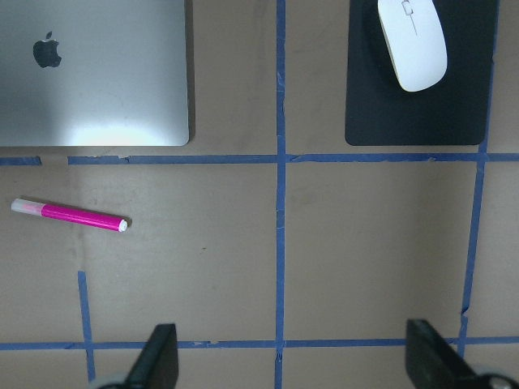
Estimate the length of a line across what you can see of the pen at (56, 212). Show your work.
Physical size ~ 13.8 cm
Edges: (11, 203), (127, 226)
Size in the image = sqrt((127 - 11)**2 + (226 - 203)**2) = 118 px
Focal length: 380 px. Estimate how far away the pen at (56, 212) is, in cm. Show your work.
Depth = focal length * physical size / size in the image = 380 * 13.8 / 118 = 44.4 cm
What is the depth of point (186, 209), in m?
0.45
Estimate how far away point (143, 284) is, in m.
0.47
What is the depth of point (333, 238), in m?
0.46
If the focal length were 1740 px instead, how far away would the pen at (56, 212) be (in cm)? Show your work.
Depth = focal length * physical size / size in the image = 1740 * 13.8 / 118 = 203.5 cm
